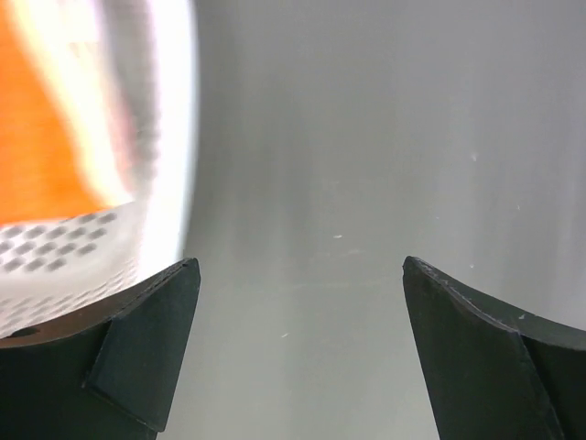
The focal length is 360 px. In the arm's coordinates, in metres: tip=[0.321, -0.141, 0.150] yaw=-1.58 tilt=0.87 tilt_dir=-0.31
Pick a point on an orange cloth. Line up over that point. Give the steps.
Orange cloth: pixel (46, 119)
Where the gripper would land: (242, 237)
Error right in the picture ≈ -0.112 m
Error up in the picture ≈ 0.069 m
Picture right, in the arm's axes = (cos(yaw), sin(yaw)) = (cos(-1.58), sin(-1.58)) = (-0.009, -1.000)
Picture up, in the arm's axes = (-sin(yaw), cos(yaw)) = (1.000, -0.009)
Move = error right * picture right + error up * picture up = -0.112 * (-0.009, -1.000) + 0.069 * (1.000, -0.009) = (0.070, 0.111) m
Goal = tip + move = (0.321, -0.141) + (0.070, 0.111) = (0.391, -0.030) m
Distance to move = sqrt(0.070^2 + 0.111^2) = 0.131 m
Already lined up (within 0.02 m)? 0.131 >= 0.02, so no
